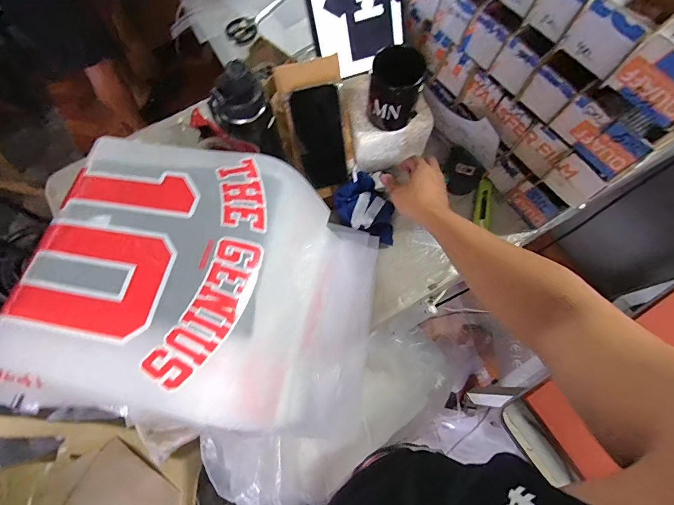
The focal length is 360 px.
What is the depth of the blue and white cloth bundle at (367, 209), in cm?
63.8
